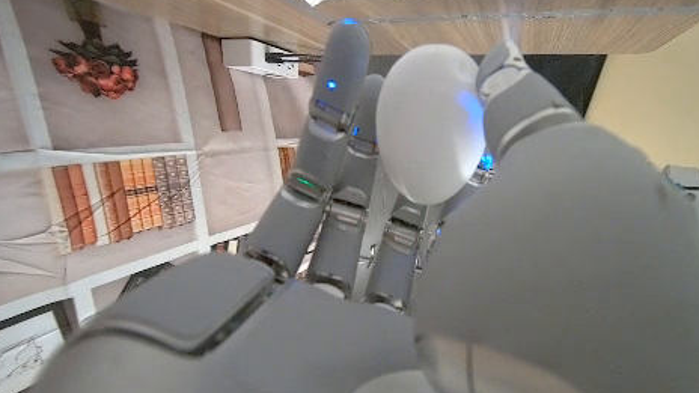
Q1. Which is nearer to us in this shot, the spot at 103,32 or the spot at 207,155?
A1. The spot at 103,32

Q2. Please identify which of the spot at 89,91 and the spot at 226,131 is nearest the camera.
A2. The spot at 89,91

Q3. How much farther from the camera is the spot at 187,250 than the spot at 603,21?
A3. About 24.1 cm

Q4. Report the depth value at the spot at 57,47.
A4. About 47.3 cm

